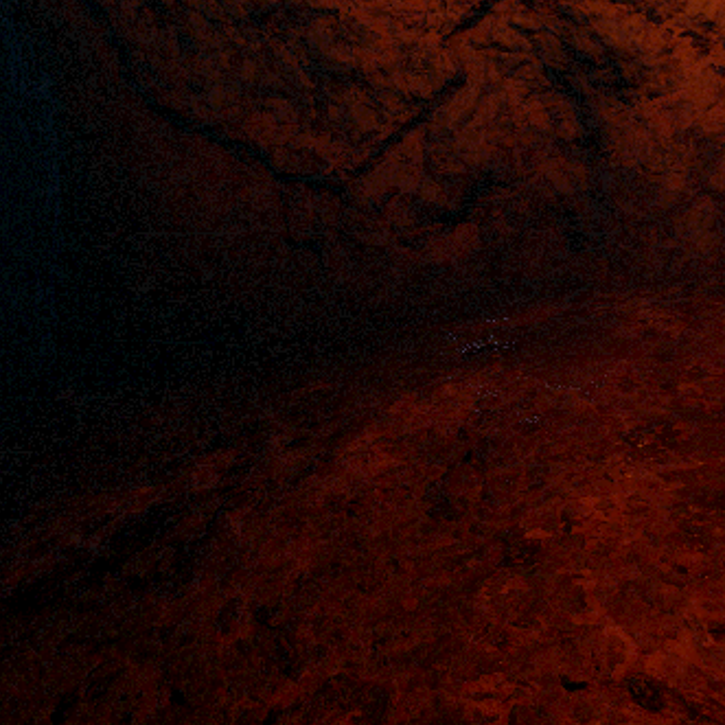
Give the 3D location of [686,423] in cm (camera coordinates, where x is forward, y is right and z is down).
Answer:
(233, 106, 20)

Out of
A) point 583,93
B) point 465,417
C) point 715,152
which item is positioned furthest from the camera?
point 583,93

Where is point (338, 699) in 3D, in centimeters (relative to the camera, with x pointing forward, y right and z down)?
(166, -6, 78)

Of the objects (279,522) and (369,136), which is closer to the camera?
(279,522)

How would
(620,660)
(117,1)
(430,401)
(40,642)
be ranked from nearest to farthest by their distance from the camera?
(620,660), (40,642), (430,401), (117,1)

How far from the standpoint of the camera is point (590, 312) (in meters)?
3.48

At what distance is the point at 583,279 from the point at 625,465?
2.04 meters

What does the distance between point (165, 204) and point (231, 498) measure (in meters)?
2.37

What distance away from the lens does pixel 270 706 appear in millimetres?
1678

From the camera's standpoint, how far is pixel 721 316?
298cm

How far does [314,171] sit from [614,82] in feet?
5.74

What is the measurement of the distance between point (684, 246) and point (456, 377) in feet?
5.09

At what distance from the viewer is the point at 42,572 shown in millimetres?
2334

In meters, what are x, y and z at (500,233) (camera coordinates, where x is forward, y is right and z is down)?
(4.17, 0.82, -0.78)

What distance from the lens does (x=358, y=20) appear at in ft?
13.2

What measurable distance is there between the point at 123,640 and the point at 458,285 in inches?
109

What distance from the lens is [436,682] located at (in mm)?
1673

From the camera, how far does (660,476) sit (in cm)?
213

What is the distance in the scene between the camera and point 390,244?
163 inches

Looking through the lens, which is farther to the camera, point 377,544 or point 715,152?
point 715,152

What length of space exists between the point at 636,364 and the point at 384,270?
1737 millimetres

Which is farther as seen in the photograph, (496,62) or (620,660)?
(496,62)

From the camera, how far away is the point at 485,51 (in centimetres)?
404
